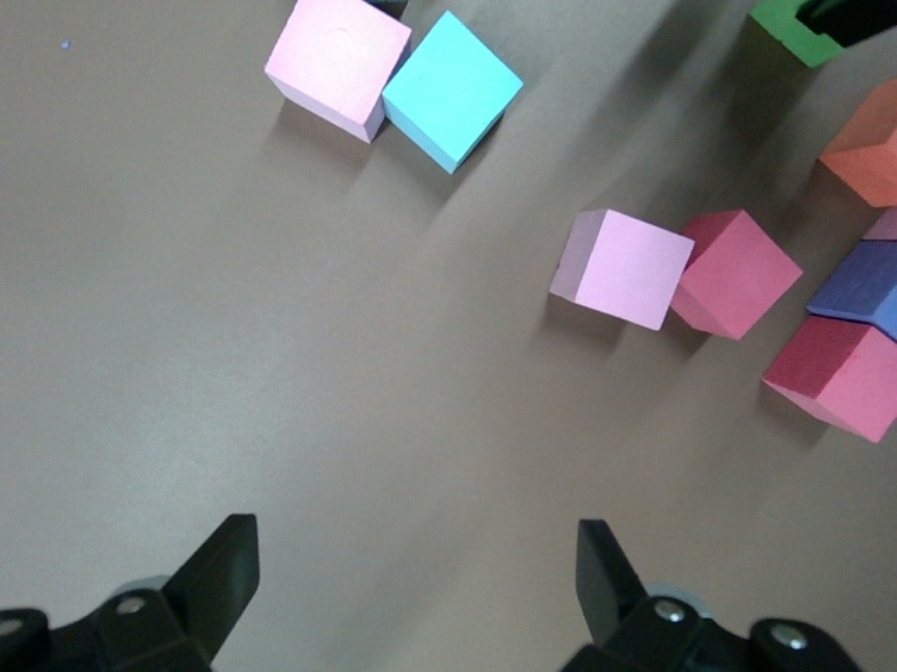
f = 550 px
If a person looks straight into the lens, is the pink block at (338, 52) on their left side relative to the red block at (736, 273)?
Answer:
no
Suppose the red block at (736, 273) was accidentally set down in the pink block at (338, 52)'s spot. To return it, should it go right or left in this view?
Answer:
right
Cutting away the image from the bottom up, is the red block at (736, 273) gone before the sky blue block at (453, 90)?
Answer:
yes
